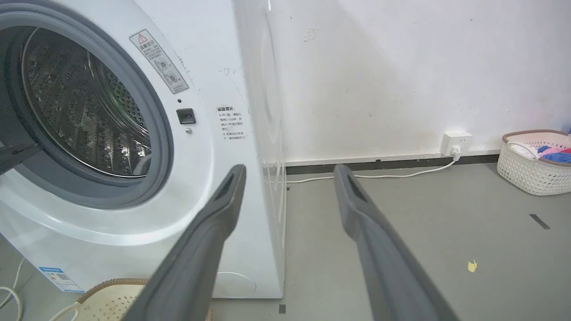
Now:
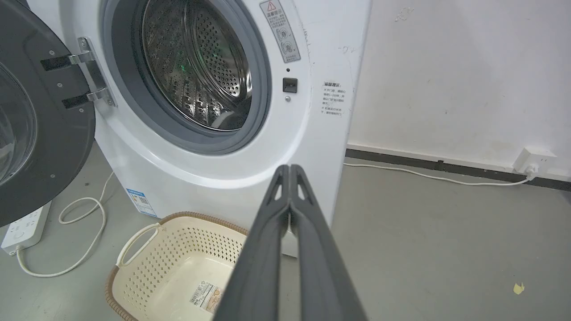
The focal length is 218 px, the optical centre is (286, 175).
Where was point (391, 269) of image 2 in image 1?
[355, 279]
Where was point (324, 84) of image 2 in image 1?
[217, 109]
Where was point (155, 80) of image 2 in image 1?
[49, 137]
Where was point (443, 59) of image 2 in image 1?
[353, 69]
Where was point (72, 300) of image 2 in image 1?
out of view
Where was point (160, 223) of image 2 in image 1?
[80, 301]
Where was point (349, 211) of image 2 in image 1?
[303, 230]
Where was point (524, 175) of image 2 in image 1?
[451, 157]
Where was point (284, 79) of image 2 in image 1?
[178, 111]
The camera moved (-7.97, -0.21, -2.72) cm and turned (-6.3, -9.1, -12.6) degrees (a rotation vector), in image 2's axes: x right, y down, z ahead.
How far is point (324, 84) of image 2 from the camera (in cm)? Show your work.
Same point in image 1: (217, 109)
Lens distortion: small
Without the rotation = (217, 109) rotated by (6.3, 9.1, 12.6) degrees = (270, 74)
Disparity in x = 270 - 324 = -54 px
Pixels from centre = 270 - 286 = -16 px
Depth = (focal length * move right - pixels from centre * move ahead) / disparity = (218 * (-7.97) - (-16) * (-2.72)) / (-54) = (-1737.46 - 43.52) / (-54) = -1780.98 / (-54) = 33.0 cm
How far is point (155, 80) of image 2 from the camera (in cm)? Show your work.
Same point in image 1: (49, 137)
Lens distortion: too large to triangulate
Estimated depth ~ 54.8 cm
